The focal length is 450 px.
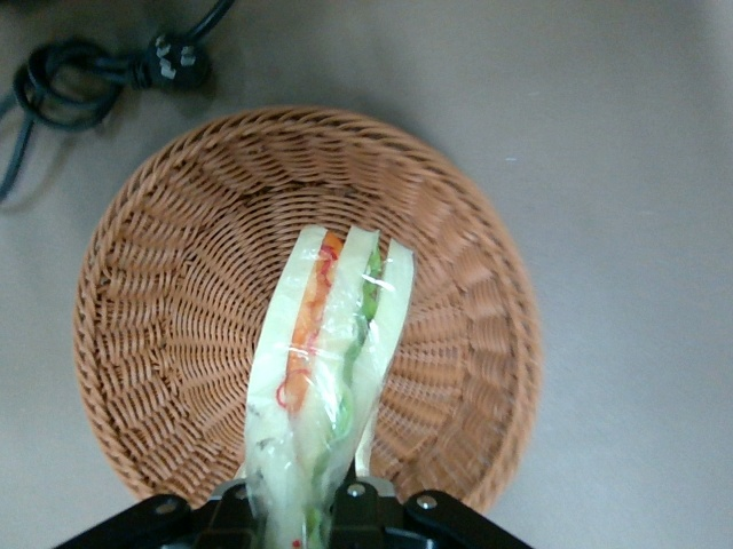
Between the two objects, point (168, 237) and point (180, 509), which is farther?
point (168, 237)

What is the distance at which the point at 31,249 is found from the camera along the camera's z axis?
1.141 ft

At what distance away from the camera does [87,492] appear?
0.364m

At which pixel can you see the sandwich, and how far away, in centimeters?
(330, 366), 12.6 centimeters

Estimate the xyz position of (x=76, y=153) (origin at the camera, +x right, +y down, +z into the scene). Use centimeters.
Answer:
(-22.1, -9.5, 33.2)

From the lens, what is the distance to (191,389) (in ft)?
1.061

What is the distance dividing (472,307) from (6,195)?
360 mm

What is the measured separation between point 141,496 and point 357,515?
256 mm

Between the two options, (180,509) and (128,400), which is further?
(128,400)

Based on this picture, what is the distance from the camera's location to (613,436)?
292mm

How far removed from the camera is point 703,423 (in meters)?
0.283

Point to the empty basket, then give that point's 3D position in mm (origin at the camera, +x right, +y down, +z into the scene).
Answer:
(149, 343), at (-158, 46, 318)

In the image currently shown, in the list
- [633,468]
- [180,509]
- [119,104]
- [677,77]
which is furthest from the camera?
[119,104]

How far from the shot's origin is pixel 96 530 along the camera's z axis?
9.7cm

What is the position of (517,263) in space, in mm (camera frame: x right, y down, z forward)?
(79, -9, 239)

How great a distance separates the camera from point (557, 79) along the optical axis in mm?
275

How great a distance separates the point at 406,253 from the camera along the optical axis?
0.150 m

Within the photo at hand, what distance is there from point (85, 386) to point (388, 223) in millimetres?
226

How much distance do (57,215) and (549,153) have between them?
1.184 ft
